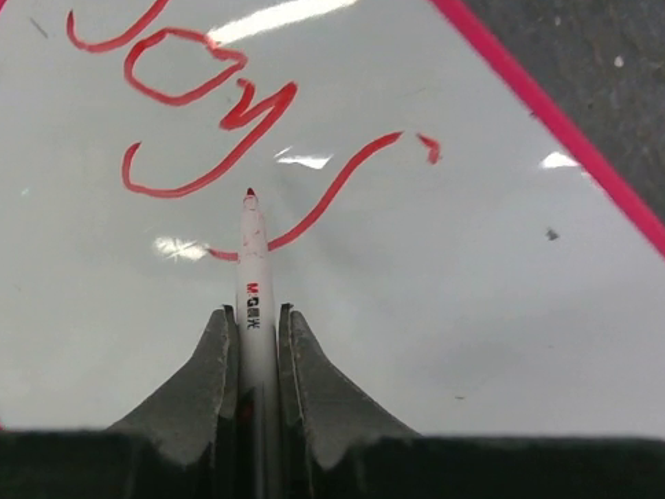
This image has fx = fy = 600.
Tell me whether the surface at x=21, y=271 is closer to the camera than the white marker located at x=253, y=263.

Nope

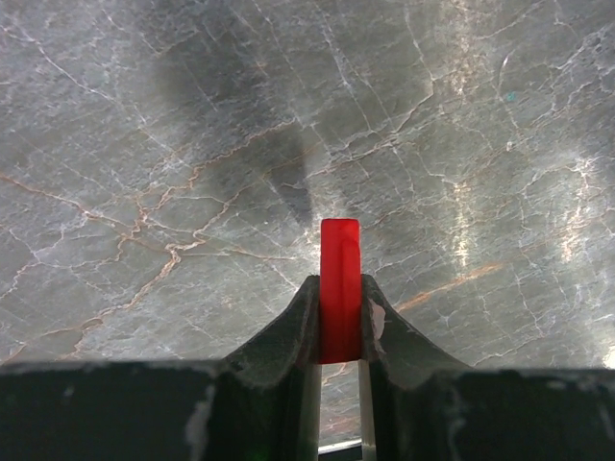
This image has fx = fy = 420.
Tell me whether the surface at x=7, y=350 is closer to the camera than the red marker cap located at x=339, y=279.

Nope

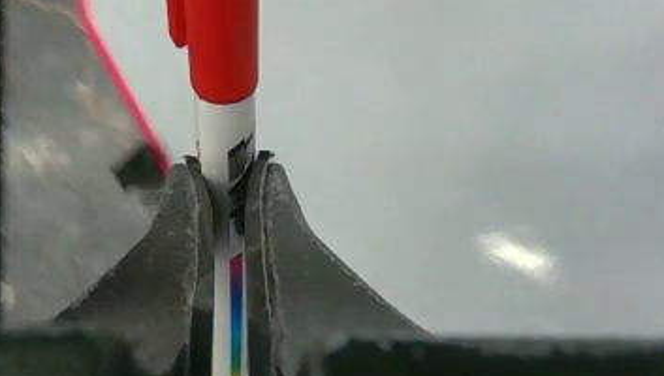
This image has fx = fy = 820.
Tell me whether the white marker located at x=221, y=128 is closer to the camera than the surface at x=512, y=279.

Yep

